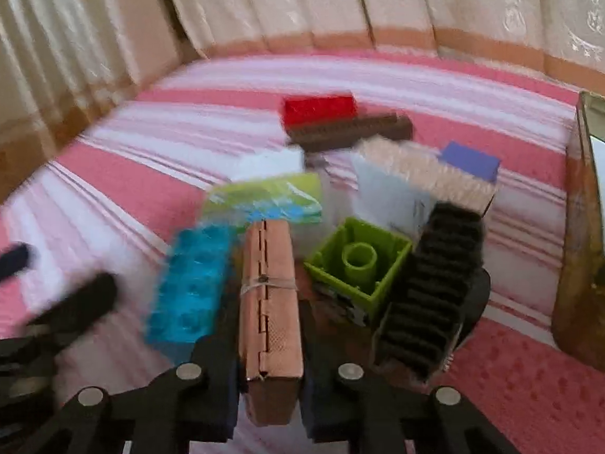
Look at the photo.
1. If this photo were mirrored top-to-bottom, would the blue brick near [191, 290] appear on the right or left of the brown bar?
left
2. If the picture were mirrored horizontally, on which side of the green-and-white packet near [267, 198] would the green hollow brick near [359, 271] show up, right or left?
left
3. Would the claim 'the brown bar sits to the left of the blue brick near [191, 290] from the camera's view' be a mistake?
yes
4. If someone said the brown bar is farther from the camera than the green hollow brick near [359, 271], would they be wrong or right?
right
